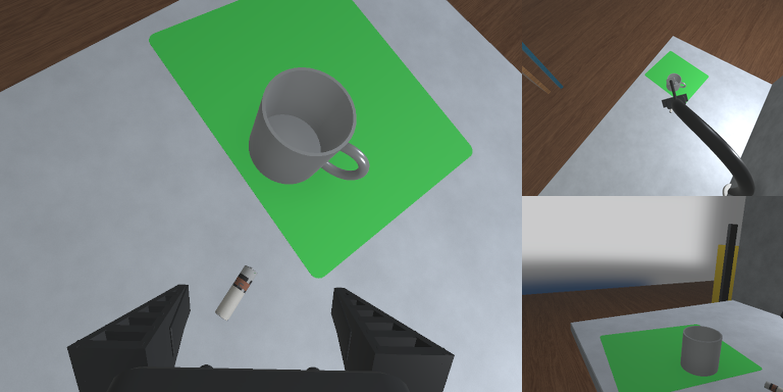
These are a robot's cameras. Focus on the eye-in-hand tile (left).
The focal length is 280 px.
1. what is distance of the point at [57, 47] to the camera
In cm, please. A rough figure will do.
Close to 129 cm.
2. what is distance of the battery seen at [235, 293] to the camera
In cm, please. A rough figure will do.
Close to 26 cm.
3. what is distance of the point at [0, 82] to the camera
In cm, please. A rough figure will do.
Close to 120 cm.
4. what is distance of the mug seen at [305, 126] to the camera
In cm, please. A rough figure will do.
Close to 33 cm.
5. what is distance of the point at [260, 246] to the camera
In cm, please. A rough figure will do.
Close to 29 cm.
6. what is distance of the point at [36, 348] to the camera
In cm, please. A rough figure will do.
Close to 23 cm.
